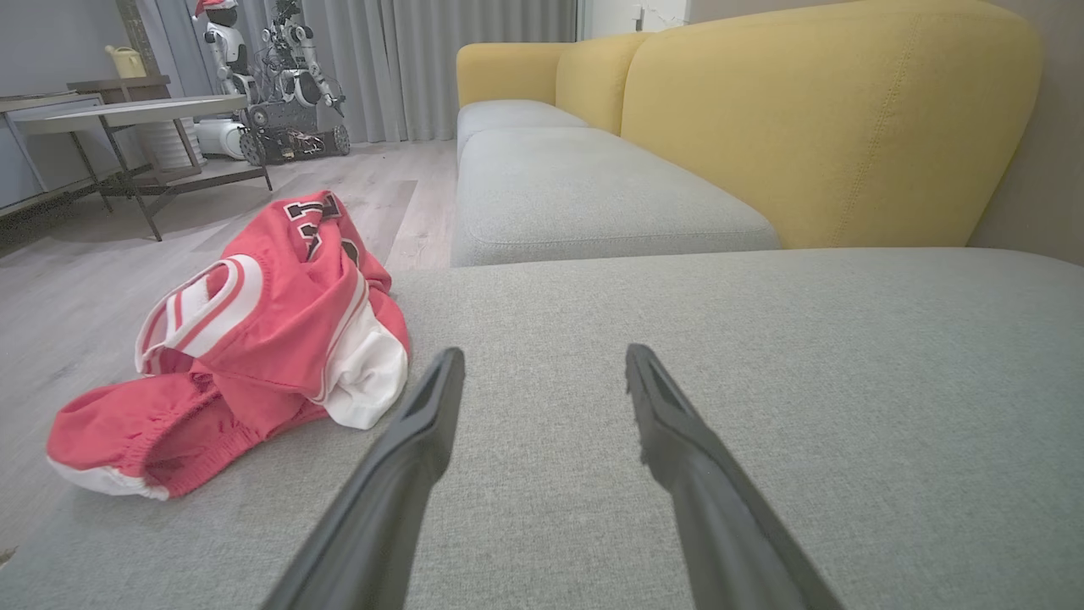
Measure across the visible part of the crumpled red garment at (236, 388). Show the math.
Physical size ≈ 24.5 cm
Opposite edges: (117, 495), (379, 262)
Apparent size = sqrt((379 - 117)^2 + (495 - 262)^2) = 351 px
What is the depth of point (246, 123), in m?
2.629
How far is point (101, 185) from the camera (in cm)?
187.1
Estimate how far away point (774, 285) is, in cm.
40.3
